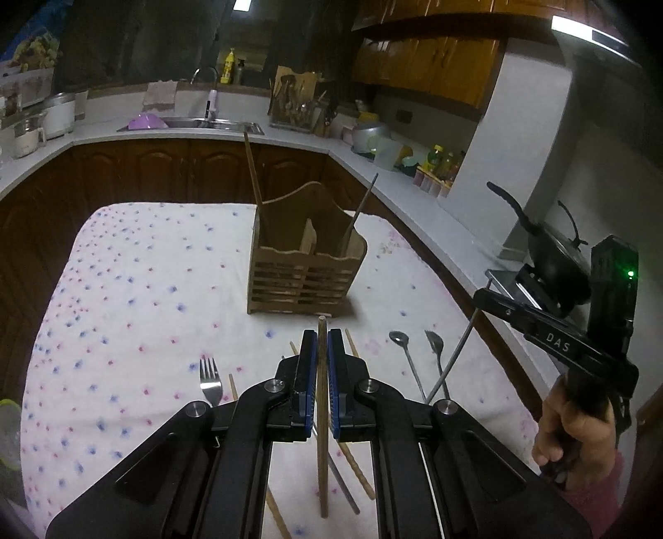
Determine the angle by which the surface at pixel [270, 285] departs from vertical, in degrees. 2
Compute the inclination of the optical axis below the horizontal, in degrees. 36
